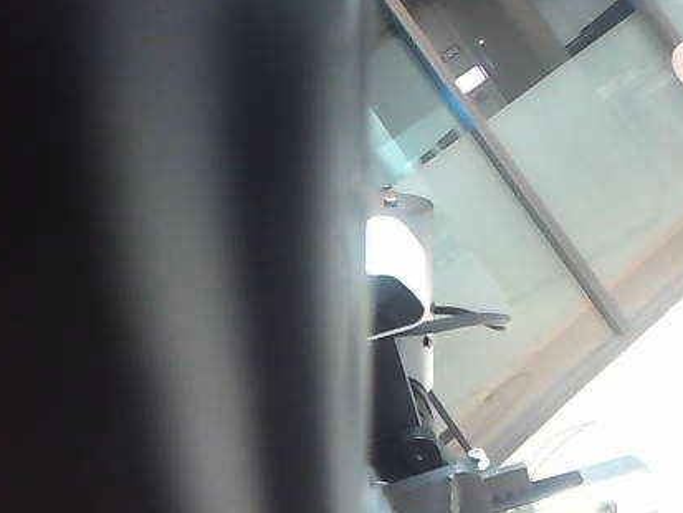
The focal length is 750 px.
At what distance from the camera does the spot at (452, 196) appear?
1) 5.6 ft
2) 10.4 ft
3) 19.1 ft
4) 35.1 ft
2
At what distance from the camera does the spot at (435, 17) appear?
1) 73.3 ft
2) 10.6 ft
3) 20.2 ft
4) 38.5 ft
2
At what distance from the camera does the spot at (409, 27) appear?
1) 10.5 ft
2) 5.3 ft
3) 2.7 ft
1
